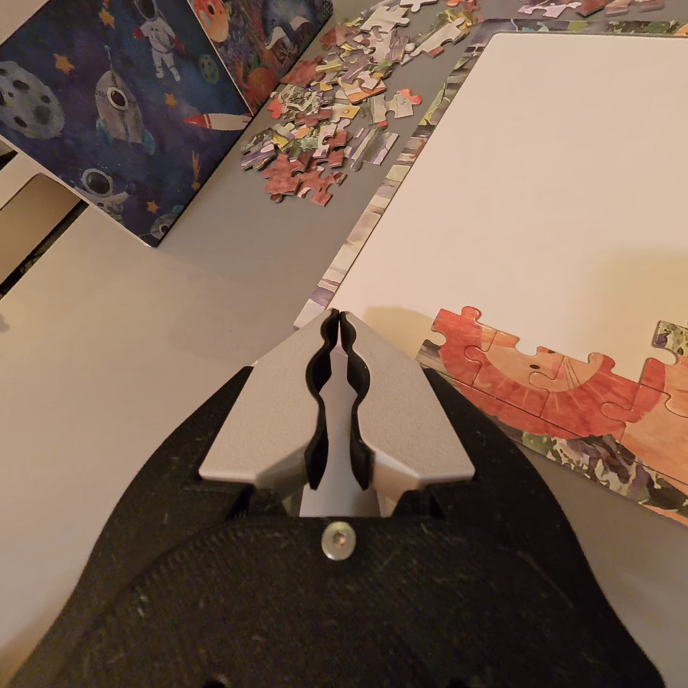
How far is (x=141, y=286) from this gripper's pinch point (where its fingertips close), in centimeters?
17.2

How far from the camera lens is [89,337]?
0.704 feet

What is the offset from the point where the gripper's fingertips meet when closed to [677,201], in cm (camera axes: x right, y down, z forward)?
(17.9, -6.2, 0.2)

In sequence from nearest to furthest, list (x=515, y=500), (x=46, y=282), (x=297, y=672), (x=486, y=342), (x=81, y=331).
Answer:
(x=297, y=672)
(x=515, y=500)
(x=486, y=342)
(x=81, y=331)
(x=46, y=282)

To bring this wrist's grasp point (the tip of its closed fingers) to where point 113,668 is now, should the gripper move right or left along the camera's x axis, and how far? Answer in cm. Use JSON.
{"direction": "left", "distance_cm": 3.0}

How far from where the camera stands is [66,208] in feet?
0.917

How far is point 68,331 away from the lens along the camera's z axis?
0.221 metres

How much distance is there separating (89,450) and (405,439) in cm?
21.2

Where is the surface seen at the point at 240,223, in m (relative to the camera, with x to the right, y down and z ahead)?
(-0.079, -0.093, 0.221)

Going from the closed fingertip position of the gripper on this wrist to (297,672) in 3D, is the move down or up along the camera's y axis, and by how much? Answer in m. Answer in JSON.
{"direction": "down", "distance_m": 0.057}

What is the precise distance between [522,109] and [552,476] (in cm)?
23.2

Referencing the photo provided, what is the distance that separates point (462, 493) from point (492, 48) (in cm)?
32.0

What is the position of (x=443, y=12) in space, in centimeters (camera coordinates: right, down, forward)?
(8.7, -28.8, 25.1)

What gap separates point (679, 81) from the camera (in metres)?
0.178

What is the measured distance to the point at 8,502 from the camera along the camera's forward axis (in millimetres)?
182

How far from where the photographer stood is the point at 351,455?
0.450 feet

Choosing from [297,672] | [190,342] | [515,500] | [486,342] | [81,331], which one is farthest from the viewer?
[81,331]

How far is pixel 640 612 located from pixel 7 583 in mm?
309

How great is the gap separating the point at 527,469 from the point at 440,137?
0.744 feet

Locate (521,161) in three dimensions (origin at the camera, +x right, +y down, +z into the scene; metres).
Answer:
(0.114, -0.117, 0.185)

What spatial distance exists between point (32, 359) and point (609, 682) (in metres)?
0.328

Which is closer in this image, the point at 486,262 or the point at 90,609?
the point at 90,609

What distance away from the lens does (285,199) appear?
0.219 meters

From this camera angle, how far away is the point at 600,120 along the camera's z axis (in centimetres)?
18.2

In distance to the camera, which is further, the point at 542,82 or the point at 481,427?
the point at 542,82

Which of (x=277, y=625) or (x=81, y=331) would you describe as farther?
(x=81, y=331)

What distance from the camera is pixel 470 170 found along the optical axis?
0.627 feet
